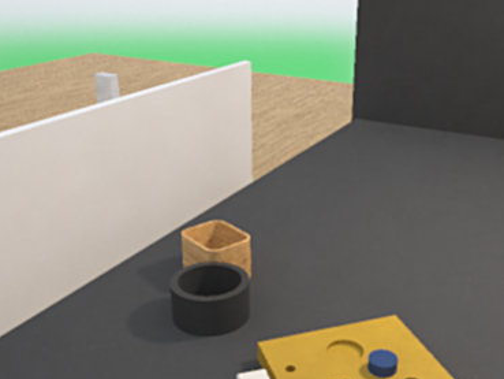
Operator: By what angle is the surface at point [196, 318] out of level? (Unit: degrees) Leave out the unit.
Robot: 90
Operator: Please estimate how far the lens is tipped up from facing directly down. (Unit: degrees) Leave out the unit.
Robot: 69
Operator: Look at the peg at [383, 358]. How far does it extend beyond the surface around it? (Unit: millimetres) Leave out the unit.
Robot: 13
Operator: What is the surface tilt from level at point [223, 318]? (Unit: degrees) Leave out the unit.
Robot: 90
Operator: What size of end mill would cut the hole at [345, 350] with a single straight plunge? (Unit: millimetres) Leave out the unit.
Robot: 40
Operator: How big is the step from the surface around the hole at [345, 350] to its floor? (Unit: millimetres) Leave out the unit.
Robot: 6
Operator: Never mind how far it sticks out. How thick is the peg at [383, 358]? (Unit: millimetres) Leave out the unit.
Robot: 30
